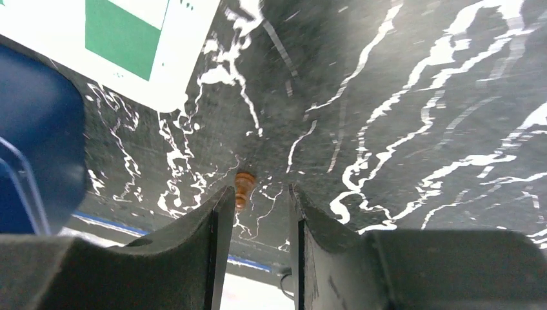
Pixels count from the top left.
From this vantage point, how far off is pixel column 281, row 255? In this image, the depth of pixel column 281, row 255 is roughly 32.1 cm.
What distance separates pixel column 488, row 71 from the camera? The image puts pixel column 488, row 71 at a depth of 12.8 cm.
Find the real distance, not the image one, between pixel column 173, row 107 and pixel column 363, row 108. Pixel column 363, row 108 lies at a distance from pixel column 173, row 107 of about 11.4 cm.
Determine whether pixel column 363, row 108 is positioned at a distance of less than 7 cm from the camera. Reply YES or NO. NO
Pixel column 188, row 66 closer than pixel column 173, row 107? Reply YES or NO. YES
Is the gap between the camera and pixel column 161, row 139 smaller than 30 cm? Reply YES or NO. YES
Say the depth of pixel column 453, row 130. The distance between the lens and pixel column 453, row 130 is 15.5 cm.
